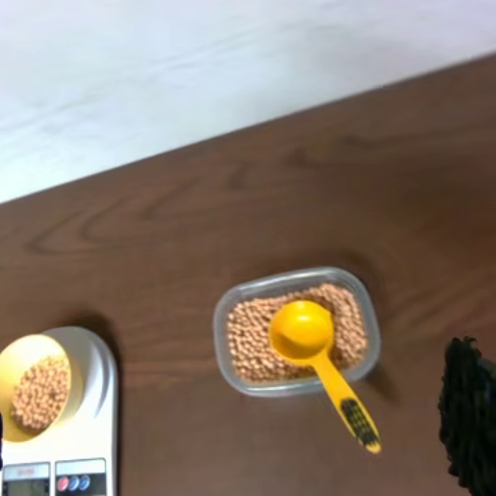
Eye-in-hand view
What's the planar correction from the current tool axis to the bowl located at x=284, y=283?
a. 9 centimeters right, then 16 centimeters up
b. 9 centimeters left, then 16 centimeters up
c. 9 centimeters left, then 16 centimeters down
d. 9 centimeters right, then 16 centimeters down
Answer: d. 9 centimeters right, then 16 centimeters down
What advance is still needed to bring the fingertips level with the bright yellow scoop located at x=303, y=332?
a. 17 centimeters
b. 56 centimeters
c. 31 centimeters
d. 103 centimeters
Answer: c. 31 centimeters
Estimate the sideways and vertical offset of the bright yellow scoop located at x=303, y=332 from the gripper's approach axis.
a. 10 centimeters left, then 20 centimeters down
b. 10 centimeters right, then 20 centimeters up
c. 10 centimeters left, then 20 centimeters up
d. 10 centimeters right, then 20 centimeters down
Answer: d. 10 centimeters right, then 20 centimeters down
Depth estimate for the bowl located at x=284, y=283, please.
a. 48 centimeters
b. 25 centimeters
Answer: a. 48 centimeters
